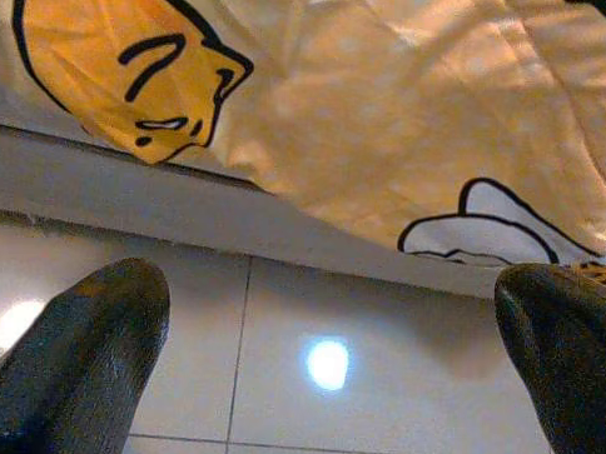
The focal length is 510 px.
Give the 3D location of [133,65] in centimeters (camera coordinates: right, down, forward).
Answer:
(-9.5, -9.0, 28.1)

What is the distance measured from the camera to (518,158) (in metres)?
0.32

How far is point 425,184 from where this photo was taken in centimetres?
37.3

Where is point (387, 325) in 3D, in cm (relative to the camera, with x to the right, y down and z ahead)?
(13.0, 15.4, 78.1)

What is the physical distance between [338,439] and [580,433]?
683 millimetres

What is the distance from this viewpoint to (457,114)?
0.31 m

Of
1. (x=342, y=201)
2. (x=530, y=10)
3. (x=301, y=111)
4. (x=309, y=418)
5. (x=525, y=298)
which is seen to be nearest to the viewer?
(x=525, y=298)

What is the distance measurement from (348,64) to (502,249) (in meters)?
0.22

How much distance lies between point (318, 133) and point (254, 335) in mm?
435

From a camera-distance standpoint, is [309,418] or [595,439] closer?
[595,439]

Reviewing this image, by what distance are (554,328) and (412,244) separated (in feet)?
1.19

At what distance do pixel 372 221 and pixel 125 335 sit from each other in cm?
35.4

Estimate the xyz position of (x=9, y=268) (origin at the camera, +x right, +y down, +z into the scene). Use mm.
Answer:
(-371, 52, 625)

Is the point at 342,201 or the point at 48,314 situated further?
the point at 342,201

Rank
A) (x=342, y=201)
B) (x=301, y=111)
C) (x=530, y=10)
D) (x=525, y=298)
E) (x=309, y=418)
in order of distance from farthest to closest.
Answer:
1. (x=309, y=418)
2. (x=342, y=201)
3. (x=301, y=111)
4. (x=530, y=10)
5. (x=525, y=298)

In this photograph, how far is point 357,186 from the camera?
0.38 meters

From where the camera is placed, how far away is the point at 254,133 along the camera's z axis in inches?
13.37

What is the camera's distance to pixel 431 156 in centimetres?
34.7

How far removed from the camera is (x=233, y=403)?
2.201 feet

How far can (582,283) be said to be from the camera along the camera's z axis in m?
0.09

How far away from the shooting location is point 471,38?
0.880 feet

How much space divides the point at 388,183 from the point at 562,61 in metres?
0.14

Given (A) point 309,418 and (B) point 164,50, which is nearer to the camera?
(B) point 164,50
